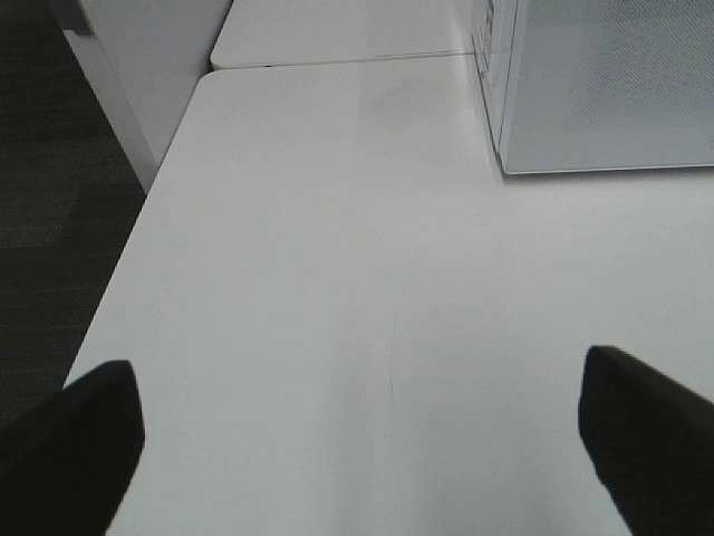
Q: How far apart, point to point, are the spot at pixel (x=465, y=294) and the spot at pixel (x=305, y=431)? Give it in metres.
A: 0.166 metres
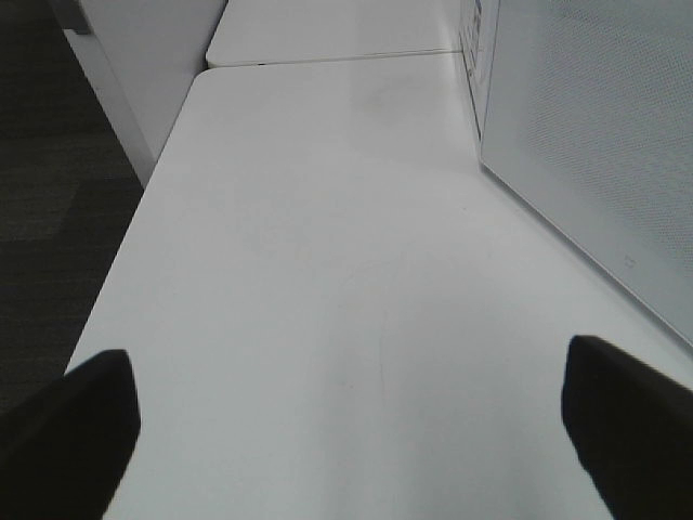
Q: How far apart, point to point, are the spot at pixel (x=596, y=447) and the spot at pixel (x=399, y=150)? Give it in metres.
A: 0.486 metres
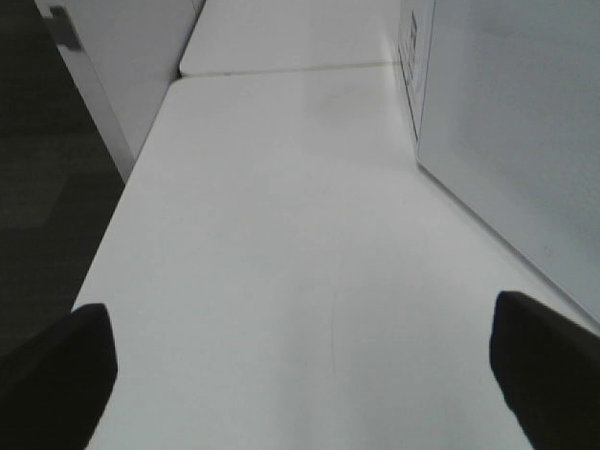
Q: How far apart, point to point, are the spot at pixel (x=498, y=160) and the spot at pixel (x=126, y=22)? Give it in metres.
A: 0.467 metres
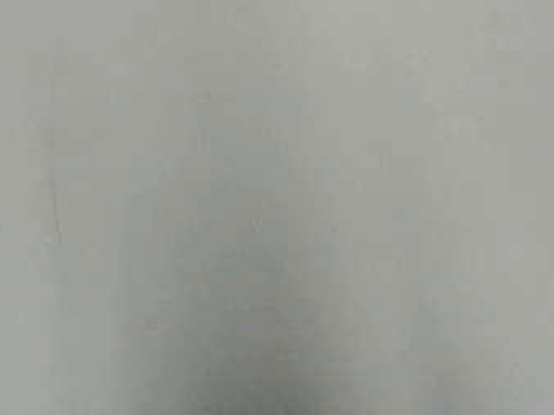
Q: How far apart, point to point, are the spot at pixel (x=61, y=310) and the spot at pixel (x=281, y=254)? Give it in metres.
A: 0.091 metres
